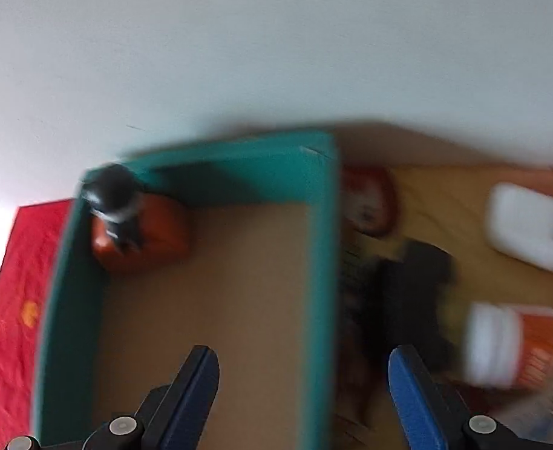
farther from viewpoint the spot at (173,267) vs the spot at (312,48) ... spot at (173,267)
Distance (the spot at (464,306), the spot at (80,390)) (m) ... 0.26
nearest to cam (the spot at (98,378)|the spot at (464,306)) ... spot at (464,306)
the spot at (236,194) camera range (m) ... 0.24
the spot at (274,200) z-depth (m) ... 0.24
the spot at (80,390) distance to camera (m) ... 0.22
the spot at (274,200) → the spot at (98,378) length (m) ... 0.18
